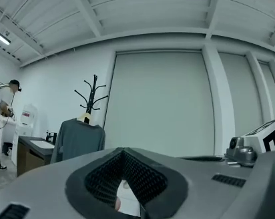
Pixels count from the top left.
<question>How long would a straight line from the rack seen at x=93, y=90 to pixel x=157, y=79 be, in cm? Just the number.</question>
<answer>101.3</answer>
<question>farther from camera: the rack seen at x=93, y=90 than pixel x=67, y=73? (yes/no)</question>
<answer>No.</answer>
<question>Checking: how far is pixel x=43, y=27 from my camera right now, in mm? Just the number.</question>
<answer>1225</answer>
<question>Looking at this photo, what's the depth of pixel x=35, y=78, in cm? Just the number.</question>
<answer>194.7</answer>
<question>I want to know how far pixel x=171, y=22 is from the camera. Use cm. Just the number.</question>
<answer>137.1</answer>
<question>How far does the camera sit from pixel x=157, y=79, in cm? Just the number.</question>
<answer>160.6</answer>
